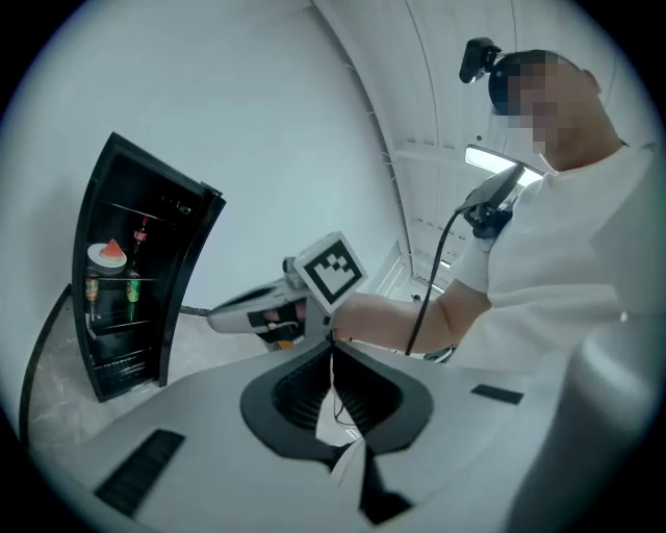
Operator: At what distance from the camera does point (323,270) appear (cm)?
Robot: That's 16 centimetres.
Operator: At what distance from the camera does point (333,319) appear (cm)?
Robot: That's 20 centimetres.
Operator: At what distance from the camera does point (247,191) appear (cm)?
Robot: That's 98 centimetres.
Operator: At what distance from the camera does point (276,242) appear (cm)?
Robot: That's 134 centimetres.
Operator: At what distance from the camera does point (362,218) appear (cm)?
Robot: That's 205 centimetres.
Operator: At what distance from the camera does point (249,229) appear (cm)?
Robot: That's 112 centimetres.
